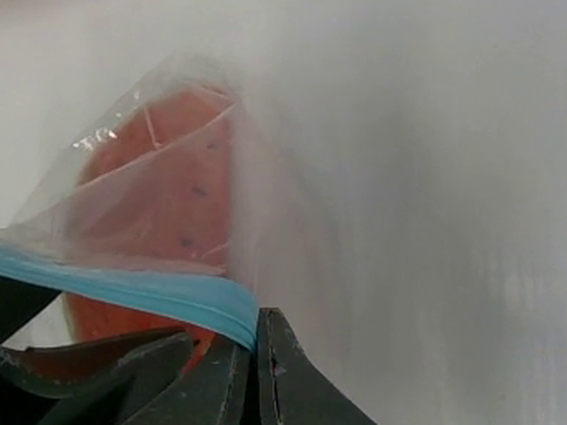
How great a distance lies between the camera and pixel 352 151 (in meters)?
0.249

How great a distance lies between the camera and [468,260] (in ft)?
0.732

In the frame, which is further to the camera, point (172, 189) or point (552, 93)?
point (172, 189)

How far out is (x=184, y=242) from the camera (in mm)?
262

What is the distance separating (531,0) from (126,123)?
0.574 feet

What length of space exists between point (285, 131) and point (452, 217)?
0.077 m

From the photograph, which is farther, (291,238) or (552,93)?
(291,238)

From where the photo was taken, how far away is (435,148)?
0.233 m

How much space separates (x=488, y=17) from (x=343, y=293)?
11.1 centimetres

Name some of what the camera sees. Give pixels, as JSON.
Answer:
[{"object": "blue zip strip", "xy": [76, 275]}]

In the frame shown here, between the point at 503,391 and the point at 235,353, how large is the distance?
134mm

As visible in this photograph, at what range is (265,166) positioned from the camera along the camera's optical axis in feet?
0.874

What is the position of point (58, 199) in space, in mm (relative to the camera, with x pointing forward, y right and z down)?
(312, -109, -6)

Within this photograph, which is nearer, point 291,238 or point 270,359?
point 270,359

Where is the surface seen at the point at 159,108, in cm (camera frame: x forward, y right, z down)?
(28.8, -5.5, -4.6)

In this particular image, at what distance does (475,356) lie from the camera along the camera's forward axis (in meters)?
0.218

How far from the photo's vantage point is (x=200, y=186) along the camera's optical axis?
266 millimetres

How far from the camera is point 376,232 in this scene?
240mm
